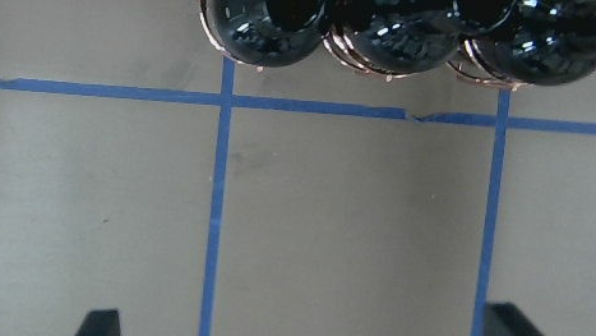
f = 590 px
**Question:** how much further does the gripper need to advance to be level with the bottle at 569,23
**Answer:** The bottle at 569,23 is 17.0 centimeters ahead.

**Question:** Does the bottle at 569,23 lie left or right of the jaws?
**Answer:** Confirmed: right.

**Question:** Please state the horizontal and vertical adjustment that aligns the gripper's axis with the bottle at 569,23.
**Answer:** It's 15.9 centimeters right and 8.1 centimeters up.

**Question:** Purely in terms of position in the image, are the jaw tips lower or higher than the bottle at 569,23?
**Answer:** In the image, the jaw tips appear lower than the bottle at 569,23.

